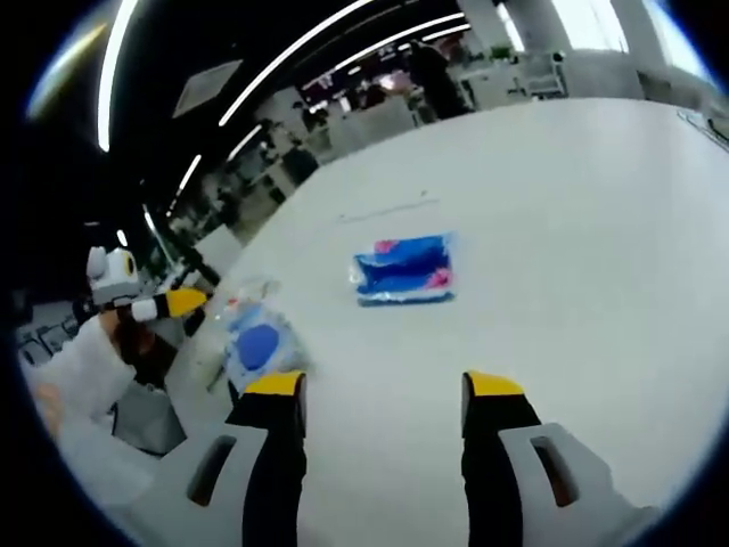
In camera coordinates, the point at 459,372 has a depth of 19.1 centimetres.
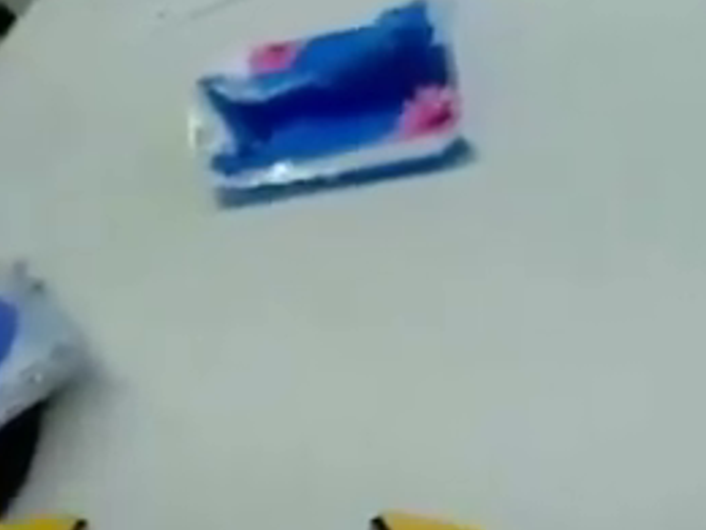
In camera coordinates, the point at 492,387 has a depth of 17.4 centimetres.
